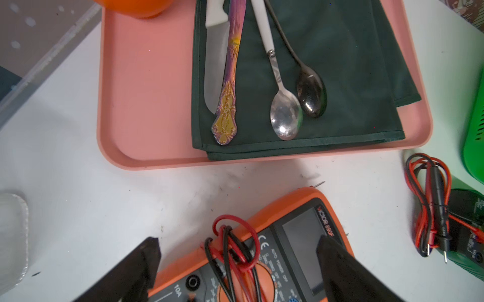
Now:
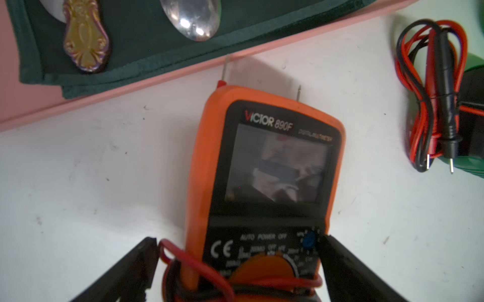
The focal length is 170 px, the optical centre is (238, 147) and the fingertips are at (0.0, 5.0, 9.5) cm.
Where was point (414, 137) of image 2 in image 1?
[418, 229]
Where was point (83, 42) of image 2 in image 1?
[223, 128]
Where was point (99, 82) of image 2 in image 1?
[226, 152]
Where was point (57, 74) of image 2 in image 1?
[207, 144]
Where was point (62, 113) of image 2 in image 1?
[202, 165]
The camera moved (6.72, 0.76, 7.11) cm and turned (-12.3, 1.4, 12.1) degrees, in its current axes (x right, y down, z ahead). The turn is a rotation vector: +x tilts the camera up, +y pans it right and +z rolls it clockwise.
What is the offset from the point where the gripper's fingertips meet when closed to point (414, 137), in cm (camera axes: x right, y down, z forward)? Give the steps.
Same point in image 1: (418, 229)
Lens distortion: small, but non-square pixels can throw off triangulation
Depth by eye ≈ 13.6 cm
Right of the camera = (x − centre x) × depth / focal length = (414 − 238) × 13.6 / 170 = 14.1 cm
Down from the camera = (y − centre y) × depth / focal length = (137 − 147) × 13.6 / 170 = -0.8 cm
From the fingertips = (right, down, depth) − fingertips = (14.1, -0.8, 13.6) − (0.0, 5.0, 9.5) = (14.1, -5.8, 4.1) cm
If I closed now, would that point be between the fingertips? no
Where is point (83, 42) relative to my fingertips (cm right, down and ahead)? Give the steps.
Same point in image 1: (223, 128)
Lens distortion: small
Without the rotation = (223, 128) rotated by (12.3, -1.4, -12.1) degrees = (210, 94)
Shift in x = 210 − 83 = 127 px
Pixels from centre = 210 − 238 = -28 px
Depth = (focal length × move right − pixels from centre × move ahead) / shift = (170 × 6.72 − (-28) × 7.11) / 127 = (1142.4 − (-199.08)) / 127 = 1341.48 / 127 = 10.6 cm
Right of the camera ≈ -9.7 cm
Down from the camera ≈ -6.2 cm
From the fingertips = (right, down, depth) − fingertips = (-9.7, -6.2, 10.6) − (0.0, 5.0, 9.5) = (-9.7, -11.2, 1.1) cm
If I closed now, would that point be between the fingertips? no
